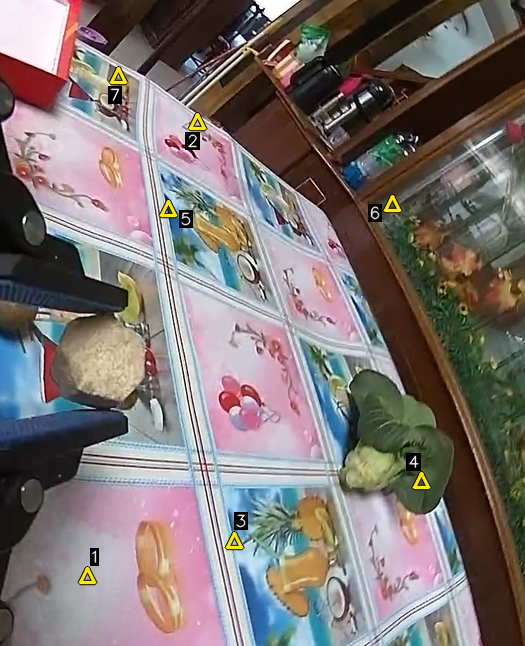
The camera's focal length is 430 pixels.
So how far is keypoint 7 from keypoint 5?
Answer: Around 19.8 cm.
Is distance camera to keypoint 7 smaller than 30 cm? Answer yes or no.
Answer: No.
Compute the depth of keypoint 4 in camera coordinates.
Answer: Around 34.4 cm.
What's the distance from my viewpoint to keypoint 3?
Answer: Around 21.4 cm.
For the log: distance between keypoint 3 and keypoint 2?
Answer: Around 47.3 cm.
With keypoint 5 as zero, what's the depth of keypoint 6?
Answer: Around 115.2 cm.
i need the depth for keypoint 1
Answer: Around 14.1 cm.
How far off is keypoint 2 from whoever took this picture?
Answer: Around 49.9 cm.
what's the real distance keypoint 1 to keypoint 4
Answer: Around 29.4 cm.
